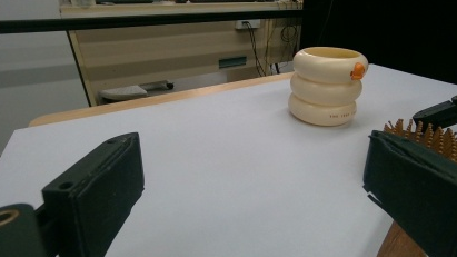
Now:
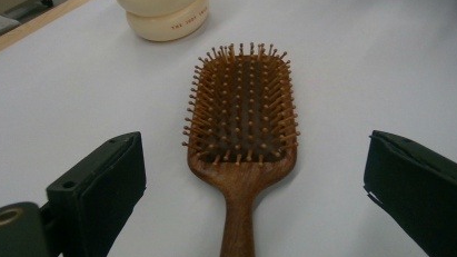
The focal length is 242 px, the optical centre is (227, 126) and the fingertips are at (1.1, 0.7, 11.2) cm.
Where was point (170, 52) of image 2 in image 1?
[321, 133]
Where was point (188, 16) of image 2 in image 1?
[343, 112]
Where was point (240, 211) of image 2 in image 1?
out of view
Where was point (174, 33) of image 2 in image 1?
[327, 121]
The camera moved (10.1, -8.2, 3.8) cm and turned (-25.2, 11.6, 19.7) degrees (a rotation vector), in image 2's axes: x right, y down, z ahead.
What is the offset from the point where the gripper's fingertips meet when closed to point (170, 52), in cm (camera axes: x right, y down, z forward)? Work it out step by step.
Match in image 1: (321, 133)
Lens distortion: small
With the camera's turn undone = (321, 133) rotated by (25.2, -11.6, -19.7) degrees = (253, -2)
Shift in x = 253 - 170 = 83 px
Pixels from centre = 253 - 227 = 26 px
Depth = (focal length * move right - pixels from centre * move ahead) / shift = (242 * 10.1 - 26 * 3.8) / 83 = (2444.2 - 98.8) / 83 = 2345.4 / 83 = 28.3 cm
Right of the camera = (x - centre x) * depth / focal length = (170 - 227) * 28.3 / 242 = -6.7 cm
Down from the camera = (y - centre y) * depth / focal length = (52 - 126) * 28.3 / 242 = -8.7 cm
From the fingertips = (right, down, depth) - fingertips = (-6.7, -8.7, 28.3) - (1.1, 0.7, 11.2) = (-7.8, -9.4, 17.1) cm
If I closed now, would that point be between the fingertips? no
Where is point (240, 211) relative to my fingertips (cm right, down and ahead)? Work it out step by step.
Match in image 1: out of view, so can't triangulate
Estimated depth ~ 15.3 cm
Right of the camera = (x - centre x) * depth / focal length = (240 - 227) * 15.3 / 242 = 0.8 cm
Down from the camera = (y - centre y) * depth / focal length = (211 - 126) * 15.3 / 242 = 5.4 cm
From the fingertips = (right, down, depth) - fingertips = (0.8, 5.4, 15.3) - (1.1, 0.7, 11.2) = (-0.3, 4.7, 4.1) cm
If I closed now, would that point be between the fingertips? no
